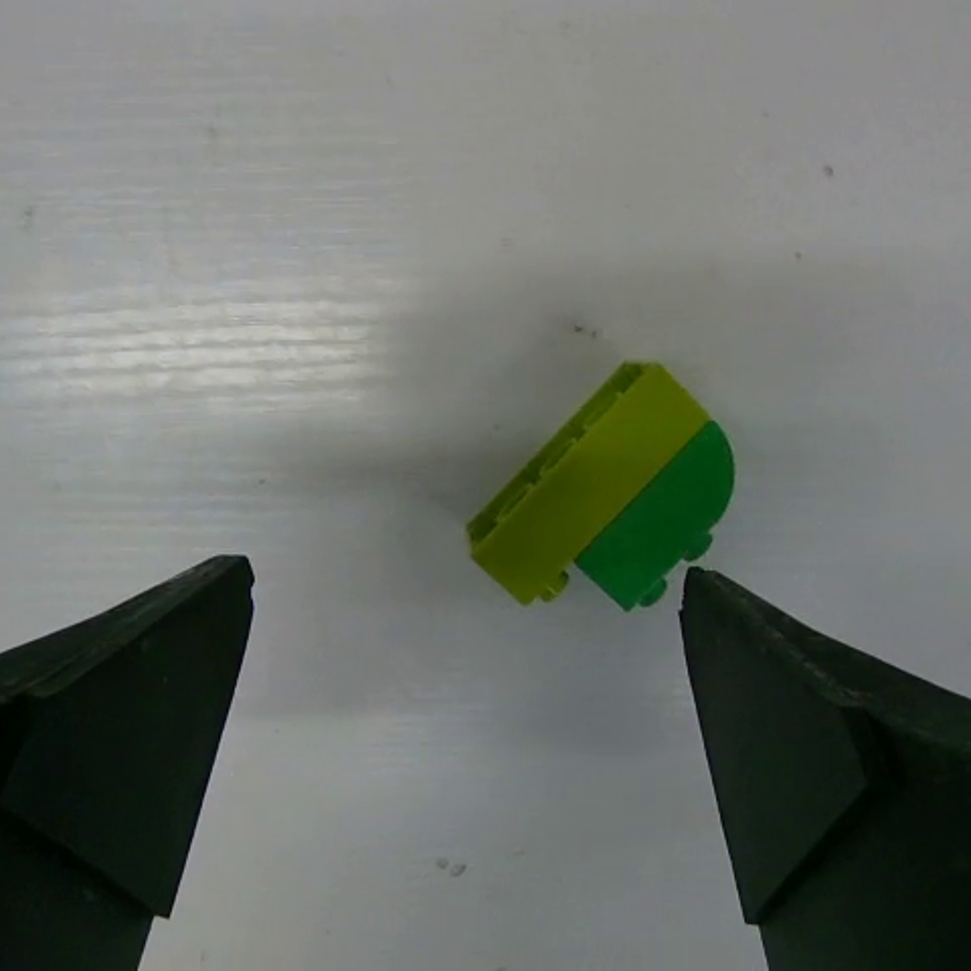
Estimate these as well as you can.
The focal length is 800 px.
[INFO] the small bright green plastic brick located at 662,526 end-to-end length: 44 millimetres
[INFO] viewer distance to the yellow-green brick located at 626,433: 187 millimetres
